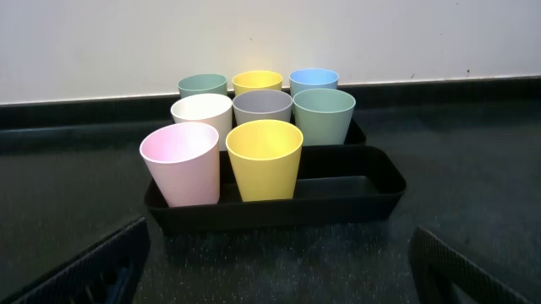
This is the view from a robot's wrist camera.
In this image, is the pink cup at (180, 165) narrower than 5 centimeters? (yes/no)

no

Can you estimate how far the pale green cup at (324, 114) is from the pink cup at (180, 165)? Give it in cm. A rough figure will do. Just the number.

17

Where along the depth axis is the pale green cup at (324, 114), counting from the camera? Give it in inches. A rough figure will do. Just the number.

12

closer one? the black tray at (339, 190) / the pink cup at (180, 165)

pink cup

